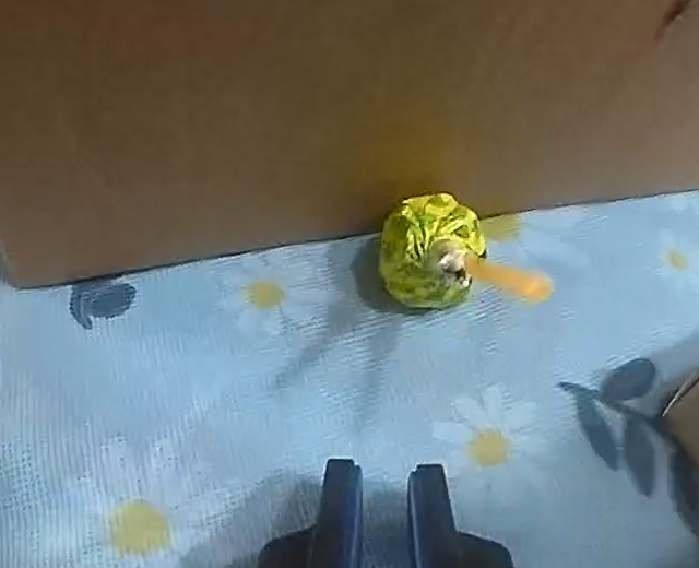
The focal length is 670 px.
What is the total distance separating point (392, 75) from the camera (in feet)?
0.397

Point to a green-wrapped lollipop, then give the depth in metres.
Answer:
(430,252), 0.145 metres

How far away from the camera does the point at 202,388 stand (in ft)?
0.459

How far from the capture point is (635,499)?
0.445 ft

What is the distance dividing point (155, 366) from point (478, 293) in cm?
8.0

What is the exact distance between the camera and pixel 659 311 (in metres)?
0.170

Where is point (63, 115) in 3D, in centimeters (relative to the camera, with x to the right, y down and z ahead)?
(-5.1, -3.0, 10.9)

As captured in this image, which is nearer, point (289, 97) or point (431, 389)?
point (289, 97)

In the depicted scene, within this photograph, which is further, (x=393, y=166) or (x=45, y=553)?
(x=393, y=166)

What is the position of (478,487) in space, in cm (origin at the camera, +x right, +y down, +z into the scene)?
(2.7, 4.2, 13.4)

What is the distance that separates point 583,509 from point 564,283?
0.062 m

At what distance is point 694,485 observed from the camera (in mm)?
140

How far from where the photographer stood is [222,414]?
13.7 cm

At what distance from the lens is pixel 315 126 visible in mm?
128

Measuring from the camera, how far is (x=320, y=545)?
0.088 m

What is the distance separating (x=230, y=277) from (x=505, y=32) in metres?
0.084

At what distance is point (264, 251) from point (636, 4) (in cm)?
10.2

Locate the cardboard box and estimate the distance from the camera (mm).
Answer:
[359, 94], 123 mm
